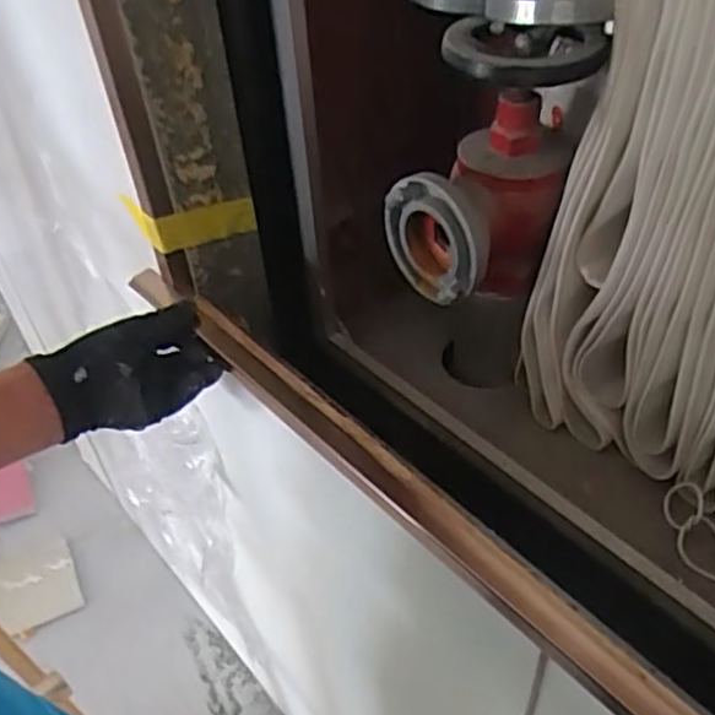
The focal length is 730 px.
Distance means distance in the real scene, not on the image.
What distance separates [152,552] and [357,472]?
1.341 meters

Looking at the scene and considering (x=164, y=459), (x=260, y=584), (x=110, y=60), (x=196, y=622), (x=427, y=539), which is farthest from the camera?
(x=196, y=622)

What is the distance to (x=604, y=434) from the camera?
637 millimetres

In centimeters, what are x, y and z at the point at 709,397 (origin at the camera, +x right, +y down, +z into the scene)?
(27.1, 3.3, 55.4)

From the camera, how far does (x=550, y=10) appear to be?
531 millimetres

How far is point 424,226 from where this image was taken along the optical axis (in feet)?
2.041

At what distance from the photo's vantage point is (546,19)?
1.764ft

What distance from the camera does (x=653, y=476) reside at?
2.008 feet

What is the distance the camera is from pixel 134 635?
1519 mm

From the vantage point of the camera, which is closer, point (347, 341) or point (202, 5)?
point (202, 5)

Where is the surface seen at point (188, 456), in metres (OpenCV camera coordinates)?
(-0.187, 0.114, 0.813)

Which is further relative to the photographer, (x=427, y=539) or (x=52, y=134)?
(x=52, y=134)

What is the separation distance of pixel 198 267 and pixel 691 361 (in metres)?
0.425

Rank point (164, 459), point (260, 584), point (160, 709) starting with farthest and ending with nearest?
point (160, 709), point (260, 584), point (164, 459)

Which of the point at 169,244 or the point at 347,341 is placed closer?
the point at 169,244

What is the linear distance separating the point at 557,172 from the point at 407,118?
0.203m

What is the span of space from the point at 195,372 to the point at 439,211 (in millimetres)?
235

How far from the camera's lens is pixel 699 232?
1.693 feet

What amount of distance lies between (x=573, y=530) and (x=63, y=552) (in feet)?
4.745

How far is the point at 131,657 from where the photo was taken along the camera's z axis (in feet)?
4.831

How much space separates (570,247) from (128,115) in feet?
1.170

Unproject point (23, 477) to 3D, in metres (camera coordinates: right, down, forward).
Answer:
(-0.867, 0.321, 1.911)

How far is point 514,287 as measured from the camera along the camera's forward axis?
655 millimetres
